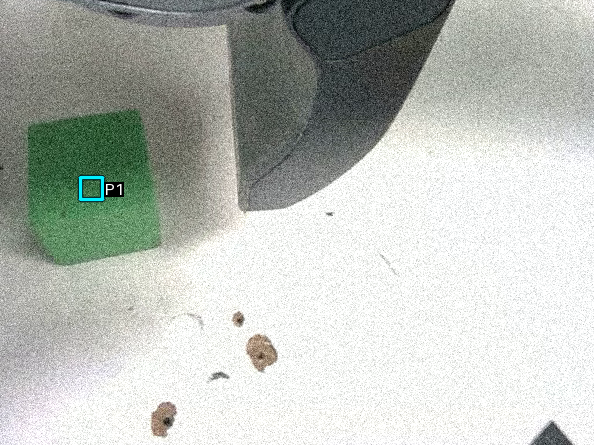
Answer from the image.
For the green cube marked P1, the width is 0.040 m.
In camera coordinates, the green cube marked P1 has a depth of 0.151 m.
